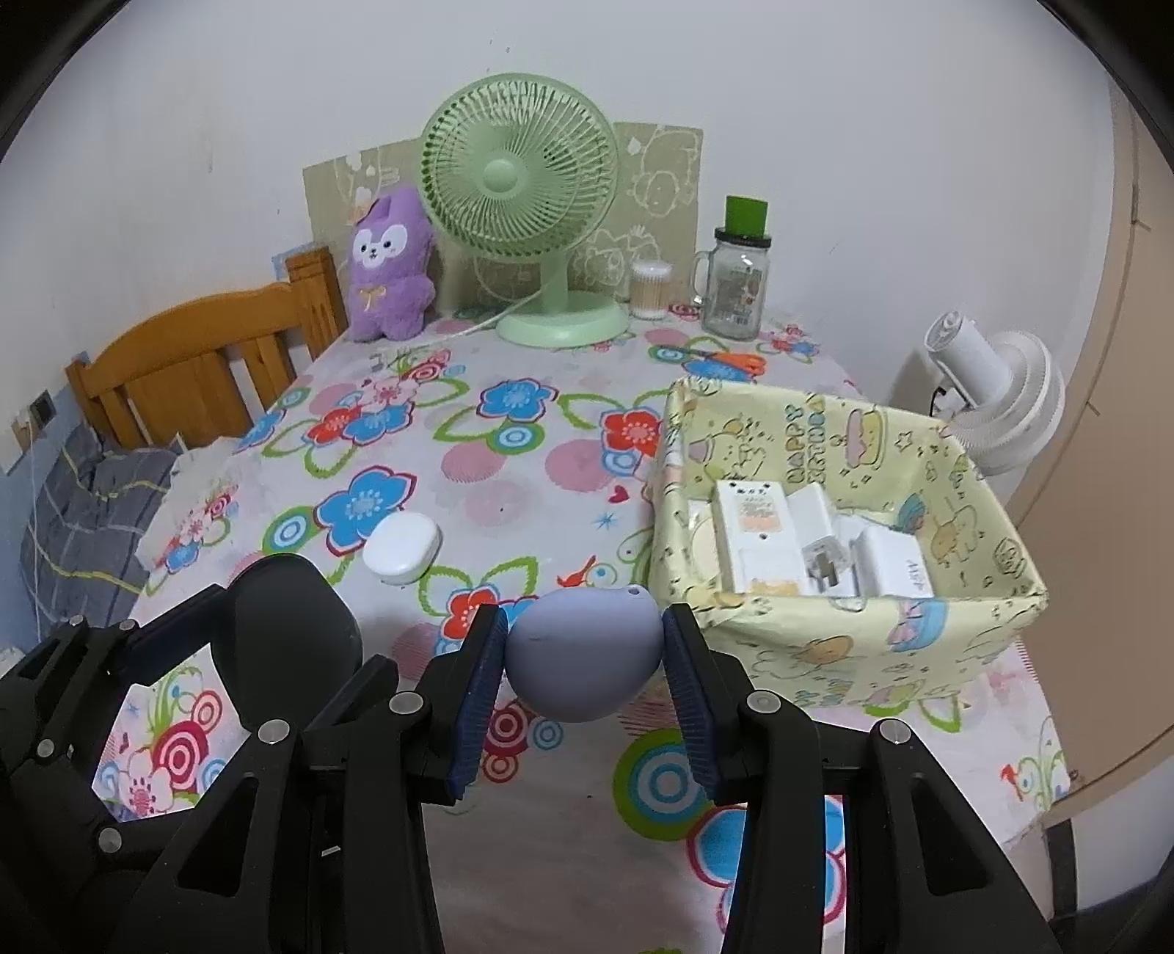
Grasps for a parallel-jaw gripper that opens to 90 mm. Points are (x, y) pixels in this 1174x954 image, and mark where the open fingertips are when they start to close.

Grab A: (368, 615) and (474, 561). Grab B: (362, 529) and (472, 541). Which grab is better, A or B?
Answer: B

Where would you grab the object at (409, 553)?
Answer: [[354, 578], [455, 531]]

